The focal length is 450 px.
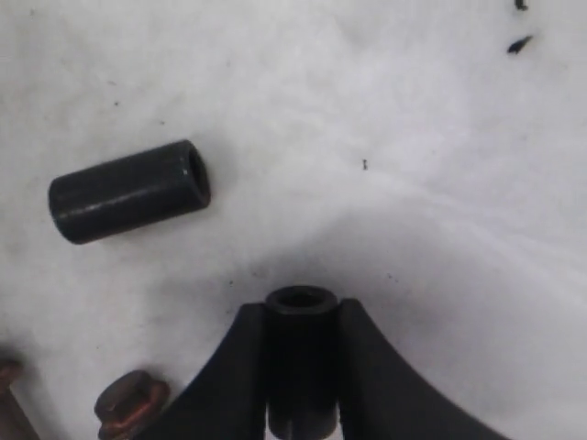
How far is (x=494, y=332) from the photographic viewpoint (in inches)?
4.87

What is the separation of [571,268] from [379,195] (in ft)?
0.18

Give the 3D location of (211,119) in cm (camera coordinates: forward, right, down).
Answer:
(11.2, -2.2, -2.0)

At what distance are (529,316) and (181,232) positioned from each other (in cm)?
9.6

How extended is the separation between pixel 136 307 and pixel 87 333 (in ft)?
0.05

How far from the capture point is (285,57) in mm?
110

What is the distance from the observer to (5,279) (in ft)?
0.39

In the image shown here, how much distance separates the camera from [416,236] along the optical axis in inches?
4.67

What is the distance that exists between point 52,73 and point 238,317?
0.244 feet

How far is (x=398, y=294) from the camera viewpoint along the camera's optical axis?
0.399 feet

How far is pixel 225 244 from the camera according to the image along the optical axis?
4.68 inches

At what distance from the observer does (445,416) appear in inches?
2.78

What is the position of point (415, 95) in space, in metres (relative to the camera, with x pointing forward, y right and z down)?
(0.112, 0.029, -0.026)

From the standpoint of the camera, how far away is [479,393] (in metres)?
0.13

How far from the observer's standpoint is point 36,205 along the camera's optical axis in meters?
0.12

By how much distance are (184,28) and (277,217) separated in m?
0.05

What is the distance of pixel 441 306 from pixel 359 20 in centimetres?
7.7

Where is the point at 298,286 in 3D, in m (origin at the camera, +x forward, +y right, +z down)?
(0.118, 0.000, 0.023)
